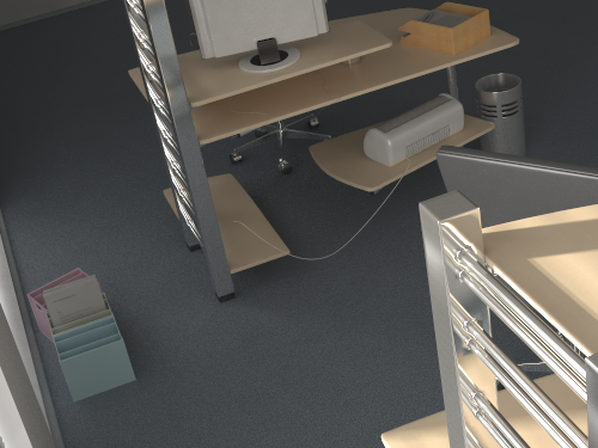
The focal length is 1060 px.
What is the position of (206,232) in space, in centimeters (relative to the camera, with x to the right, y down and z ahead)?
(-37, 3, 422)

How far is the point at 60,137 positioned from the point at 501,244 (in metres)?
4.75

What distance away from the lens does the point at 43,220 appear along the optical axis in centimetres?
529

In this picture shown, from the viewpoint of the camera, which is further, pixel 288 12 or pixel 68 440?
pixel 288 12

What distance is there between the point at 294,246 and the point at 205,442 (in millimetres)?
1241

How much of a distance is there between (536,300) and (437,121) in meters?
3.06

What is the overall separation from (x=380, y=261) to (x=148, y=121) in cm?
219

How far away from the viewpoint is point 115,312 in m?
4.46

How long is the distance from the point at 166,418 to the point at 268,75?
134 cm

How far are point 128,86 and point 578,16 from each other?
2.78 metres

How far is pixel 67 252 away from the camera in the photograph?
16.3 ft

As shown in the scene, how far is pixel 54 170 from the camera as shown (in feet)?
18.9

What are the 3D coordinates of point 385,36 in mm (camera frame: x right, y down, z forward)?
(342, -742, 4202)

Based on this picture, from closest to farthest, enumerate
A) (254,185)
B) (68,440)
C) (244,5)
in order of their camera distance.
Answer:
(68,440)
(244,5)
(254,185)

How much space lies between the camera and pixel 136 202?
528cm

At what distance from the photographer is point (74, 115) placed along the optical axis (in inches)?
252

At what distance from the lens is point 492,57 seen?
6.06m

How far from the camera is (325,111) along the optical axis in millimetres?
5821

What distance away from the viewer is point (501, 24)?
646 centimetres

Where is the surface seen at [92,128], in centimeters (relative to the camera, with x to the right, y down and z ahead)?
(-121, -56, 617)

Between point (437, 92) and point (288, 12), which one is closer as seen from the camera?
point (288, 12)

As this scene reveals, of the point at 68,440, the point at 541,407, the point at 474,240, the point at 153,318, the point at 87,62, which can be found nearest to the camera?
the point at 541,407
